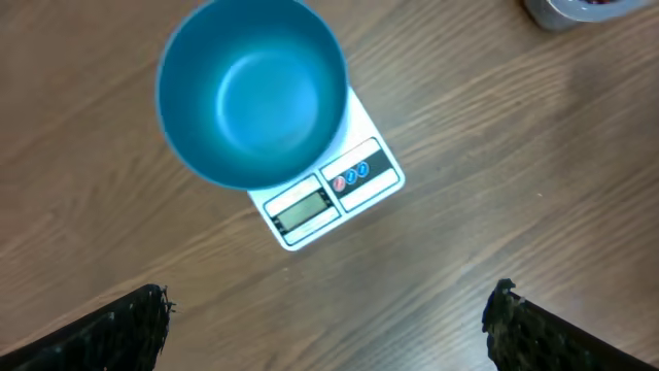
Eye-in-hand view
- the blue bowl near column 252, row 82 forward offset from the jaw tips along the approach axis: 28.1 cm
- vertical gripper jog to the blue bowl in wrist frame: 1.7 cm up
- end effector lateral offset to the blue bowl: 7.9 cm left
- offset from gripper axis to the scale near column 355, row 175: 2.7 cm right / 7.4 cm down
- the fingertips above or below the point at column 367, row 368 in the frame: above
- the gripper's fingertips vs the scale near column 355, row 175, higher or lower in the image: lower
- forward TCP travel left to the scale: 25.3 cm
